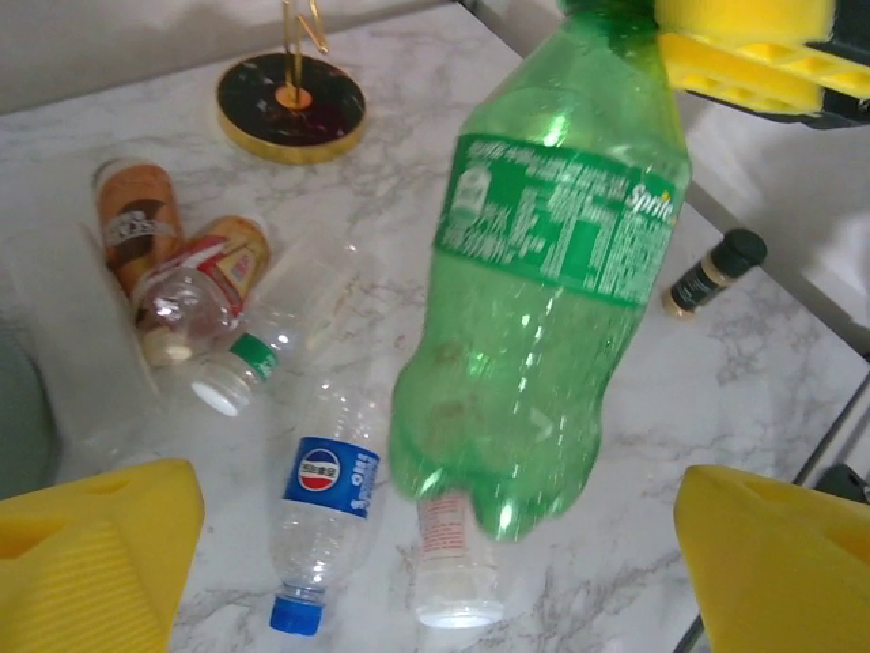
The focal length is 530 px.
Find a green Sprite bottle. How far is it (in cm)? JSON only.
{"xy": [544, 271], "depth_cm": 12.0}
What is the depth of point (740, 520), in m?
0.08
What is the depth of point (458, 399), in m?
0.13
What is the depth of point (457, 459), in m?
0.13
